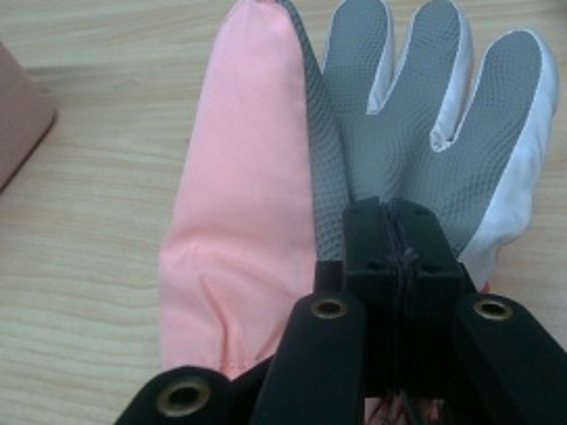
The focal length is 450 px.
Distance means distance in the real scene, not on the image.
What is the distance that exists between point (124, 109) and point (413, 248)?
289 millimetres

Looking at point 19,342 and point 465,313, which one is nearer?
point 465,313

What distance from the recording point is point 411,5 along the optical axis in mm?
302

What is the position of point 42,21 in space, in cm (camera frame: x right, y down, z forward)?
(-22.7, -18.2, 46.3)

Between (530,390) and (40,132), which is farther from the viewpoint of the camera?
(40,132)

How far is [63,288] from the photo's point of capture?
0.794 ft

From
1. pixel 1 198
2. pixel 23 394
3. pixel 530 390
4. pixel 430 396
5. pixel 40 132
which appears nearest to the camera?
pixel 530 390

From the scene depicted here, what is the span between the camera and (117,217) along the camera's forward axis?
262mm

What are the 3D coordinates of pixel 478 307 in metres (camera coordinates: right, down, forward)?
(0.031, 0.015, 0.069)

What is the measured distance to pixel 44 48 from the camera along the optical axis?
0.42 meters

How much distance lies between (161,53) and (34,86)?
0.09 m

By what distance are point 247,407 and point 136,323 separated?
0.17 metres

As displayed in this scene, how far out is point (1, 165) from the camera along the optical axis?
0.30 meters

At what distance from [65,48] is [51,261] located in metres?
0.24

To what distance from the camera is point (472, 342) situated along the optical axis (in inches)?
2.44

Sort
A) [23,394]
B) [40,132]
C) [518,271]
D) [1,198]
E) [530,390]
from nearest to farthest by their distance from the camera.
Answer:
[530,390], [518,271], [23,394], [1,198], [40,132]

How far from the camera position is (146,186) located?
0.27 metres

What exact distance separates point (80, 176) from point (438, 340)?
27.0 cm

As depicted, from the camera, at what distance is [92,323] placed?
0.729 feet

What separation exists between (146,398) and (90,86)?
34.8 cm

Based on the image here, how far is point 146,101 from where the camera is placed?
326 mm

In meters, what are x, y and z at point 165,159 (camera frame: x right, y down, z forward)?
(-0.069, -0.032, 0.281)

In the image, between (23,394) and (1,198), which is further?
(1,198)
